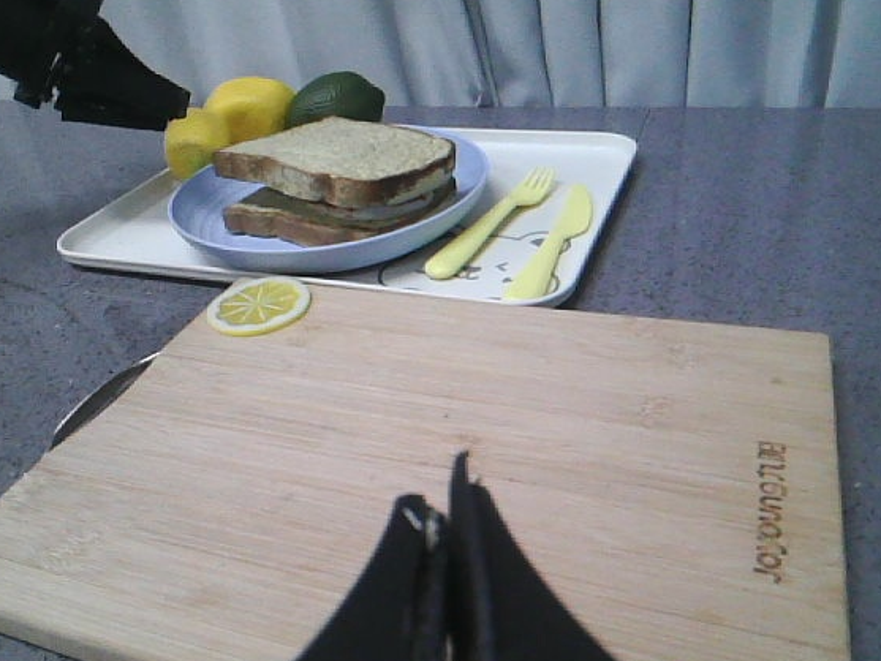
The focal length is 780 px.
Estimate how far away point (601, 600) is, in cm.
26.1
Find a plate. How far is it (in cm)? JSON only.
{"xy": [198, 206], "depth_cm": 56.4}
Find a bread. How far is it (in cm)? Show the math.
Position in the image: (337, 162)
Endpoints: (231, 146), (449, 178)
Apparent span = sqrt((449 - 231)^2 + (178 - 146)^2) = 220 px
Real span ≈ 15.0 cm
Distance = focal length * real span / apparent span = 780 * 15.0 / 220 = 53.2 cm
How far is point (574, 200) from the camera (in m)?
0.549
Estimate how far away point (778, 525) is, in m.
0.279
